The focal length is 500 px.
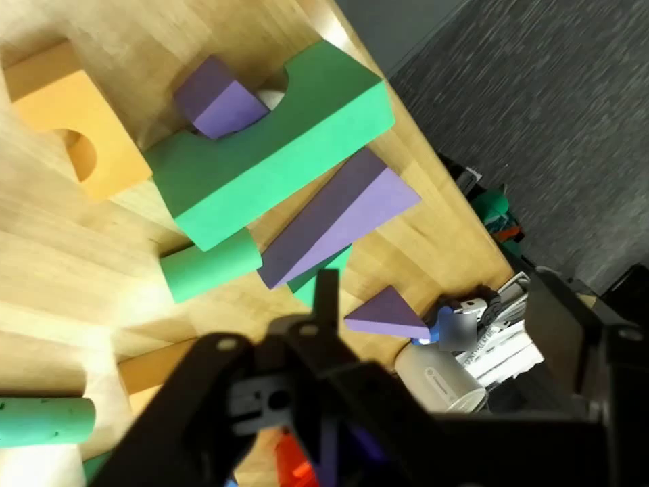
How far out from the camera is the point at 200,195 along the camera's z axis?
0.29m

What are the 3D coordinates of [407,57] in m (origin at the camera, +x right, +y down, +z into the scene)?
(0.287, -0.643, 1.699)

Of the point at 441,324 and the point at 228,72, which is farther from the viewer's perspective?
the point at 441,324

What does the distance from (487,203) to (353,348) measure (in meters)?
1.25

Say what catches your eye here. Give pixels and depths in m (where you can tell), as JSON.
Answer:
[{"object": "green pitted foam cylinder", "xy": [3, 424], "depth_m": 0.395}, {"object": "green triangular foam block", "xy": [305, 290]}]

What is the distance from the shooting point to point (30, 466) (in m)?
0.50

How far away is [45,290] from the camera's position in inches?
14.53

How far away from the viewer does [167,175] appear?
31.0 centimetres

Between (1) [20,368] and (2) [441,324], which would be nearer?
(1) [20,368]

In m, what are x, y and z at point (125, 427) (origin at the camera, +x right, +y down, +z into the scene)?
(-0.210, 0.196, 0.537)

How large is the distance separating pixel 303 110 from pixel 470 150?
2151mm

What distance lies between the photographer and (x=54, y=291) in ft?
1.22

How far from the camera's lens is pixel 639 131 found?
10.394 ft

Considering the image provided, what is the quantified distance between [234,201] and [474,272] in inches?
20.63

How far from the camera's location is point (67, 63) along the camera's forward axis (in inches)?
10.12

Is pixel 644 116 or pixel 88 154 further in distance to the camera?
pixel 644 116

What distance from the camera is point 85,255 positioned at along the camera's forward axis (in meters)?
0.36

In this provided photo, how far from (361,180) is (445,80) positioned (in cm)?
162.4
